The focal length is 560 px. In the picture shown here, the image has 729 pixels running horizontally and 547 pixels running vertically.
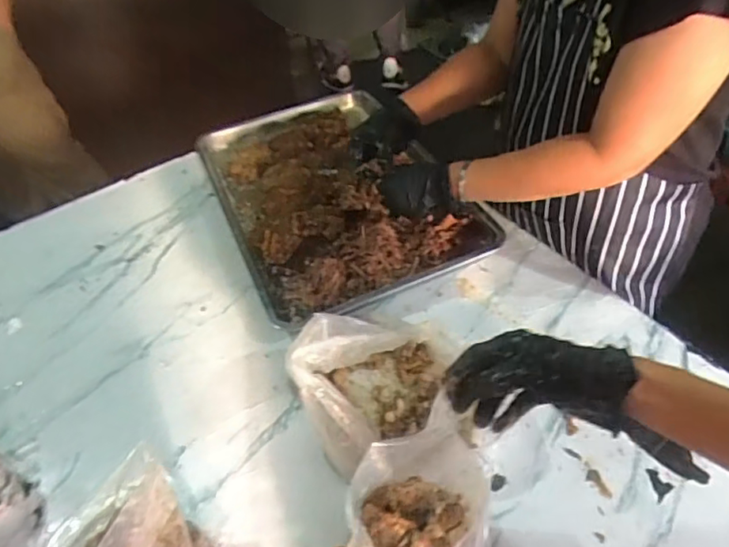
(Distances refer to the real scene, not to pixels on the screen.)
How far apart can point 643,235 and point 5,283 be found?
1009 mm

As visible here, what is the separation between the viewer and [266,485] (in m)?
0.67

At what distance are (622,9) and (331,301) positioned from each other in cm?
52.7

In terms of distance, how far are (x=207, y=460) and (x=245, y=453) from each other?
47 millimetres

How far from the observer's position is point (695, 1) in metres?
0.60

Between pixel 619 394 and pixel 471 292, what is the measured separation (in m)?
0.46

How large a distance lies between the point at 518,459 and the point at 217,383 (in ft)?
1.34

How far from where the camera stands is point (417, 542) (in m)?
0.50

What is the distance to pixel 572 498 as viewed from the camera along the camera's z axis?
63.6 centimetres

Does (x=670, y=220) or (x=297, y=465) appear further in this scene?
(x=670, y=220)

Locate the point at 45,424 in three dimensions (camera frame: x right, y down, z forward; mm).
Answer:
(-427, 201, 751)

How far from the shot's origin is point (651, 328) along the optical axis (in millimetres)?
794

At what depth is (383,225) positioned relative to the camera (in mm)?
920

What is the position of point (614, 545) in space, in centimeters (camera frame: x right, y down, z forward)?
(26.7, 29.0, 59.8)

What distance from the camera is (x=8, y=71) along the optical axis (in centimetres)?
139.8

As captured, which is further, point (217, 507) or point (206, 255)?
point (206, 255)

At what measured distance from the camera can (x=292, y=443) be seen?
70.8 cm

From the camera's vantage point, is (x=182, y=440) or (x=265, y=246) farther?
(x=265, y=246)

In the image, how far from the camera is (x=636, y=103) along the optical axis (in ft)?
2.01

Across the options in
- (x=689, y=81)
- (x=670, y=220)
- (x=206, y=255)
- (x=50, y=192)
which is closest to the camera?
(x=689, y=81)

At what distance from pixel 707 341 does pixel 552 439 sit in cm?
128.6

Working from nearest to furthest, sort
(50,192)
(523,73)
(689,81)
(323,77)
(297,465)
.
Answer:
(689,81) → (297,465) → (523,73) → (50,192) → (323,77)

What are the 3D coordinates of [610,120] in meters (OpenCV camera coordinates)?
(0.275, -0.171, 0.629)
